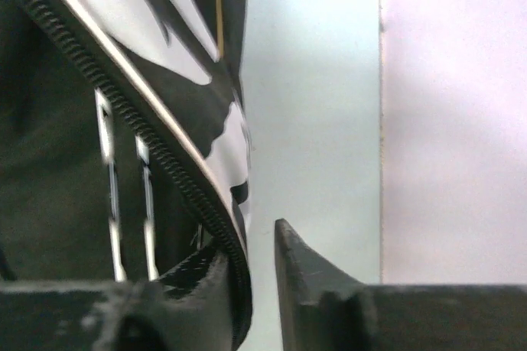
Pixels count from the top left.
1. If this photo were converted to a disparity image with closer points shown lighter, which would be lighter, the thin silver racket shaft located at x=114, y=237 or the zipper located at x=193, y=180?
the zipper
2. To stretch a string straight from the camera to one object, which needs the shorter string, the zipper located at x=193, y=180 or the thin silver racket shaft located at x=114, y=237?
the zipper
